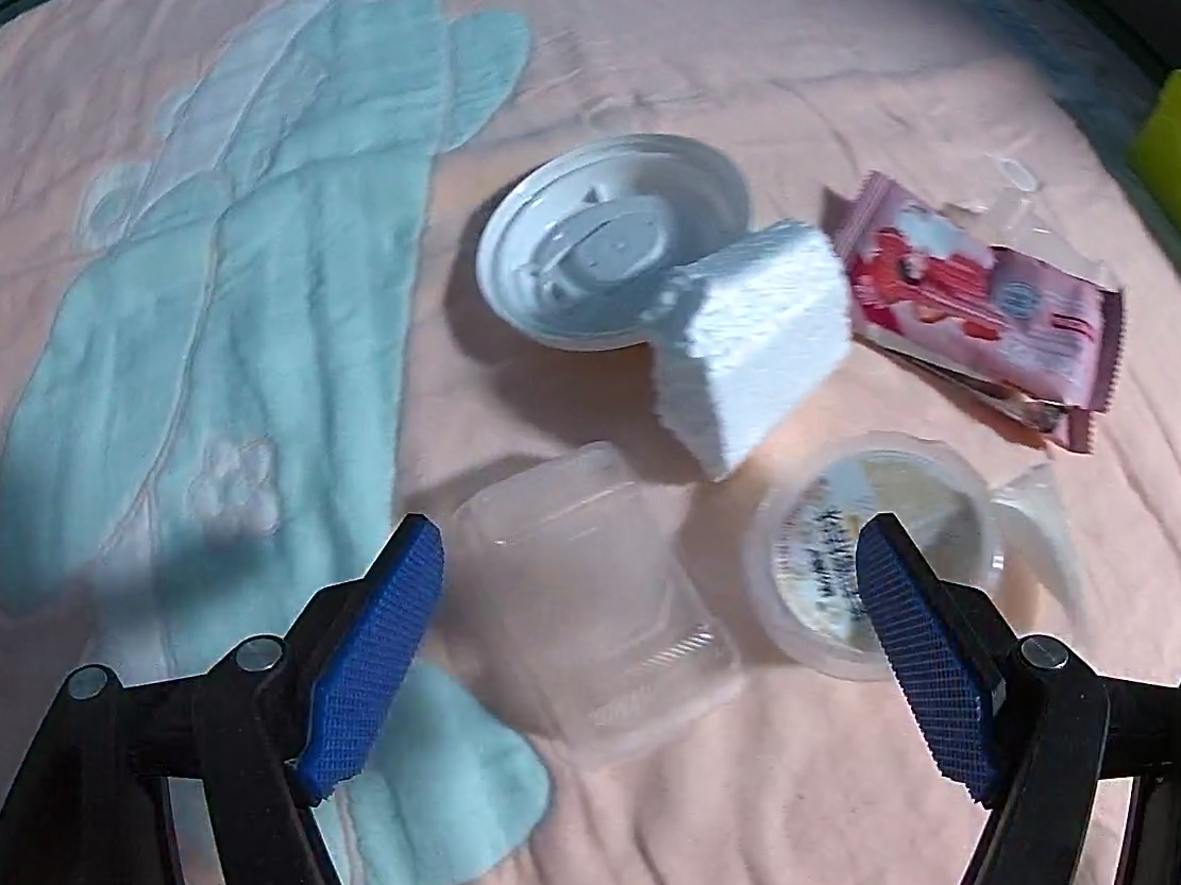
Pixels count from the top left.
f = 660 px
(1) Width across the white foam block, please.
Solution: 7.0 cm
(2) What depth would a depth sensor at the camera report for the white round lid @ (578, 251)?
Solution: 23.0 cm
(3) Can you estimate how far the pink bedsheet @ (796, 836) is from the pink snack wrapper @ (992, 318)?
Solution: 19.7 cm
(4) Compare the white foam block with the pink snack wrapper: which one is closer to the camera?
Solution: the white foam block
